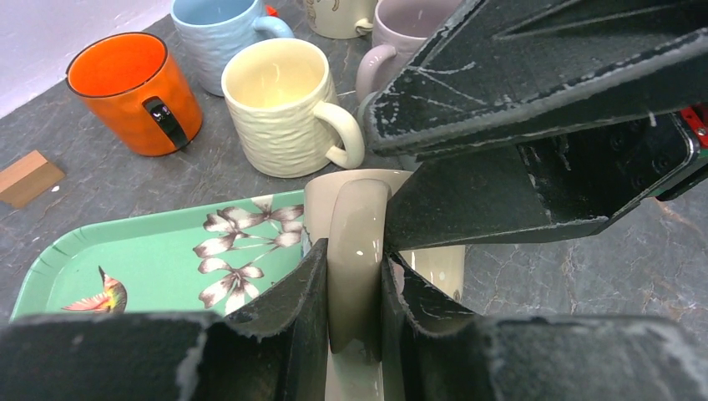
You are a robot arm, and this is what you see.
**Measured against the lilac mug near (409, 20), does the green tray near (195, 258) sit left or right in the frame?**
left

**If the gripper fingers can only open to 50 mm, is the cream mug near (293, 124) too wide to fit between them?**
yes

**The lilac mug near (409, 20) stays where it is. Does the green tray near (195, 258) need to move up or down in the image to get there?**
up

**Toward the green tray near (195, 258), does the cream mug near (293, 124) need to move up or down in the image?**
down

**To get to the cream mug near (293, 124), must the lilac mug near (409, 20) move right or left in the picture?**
left

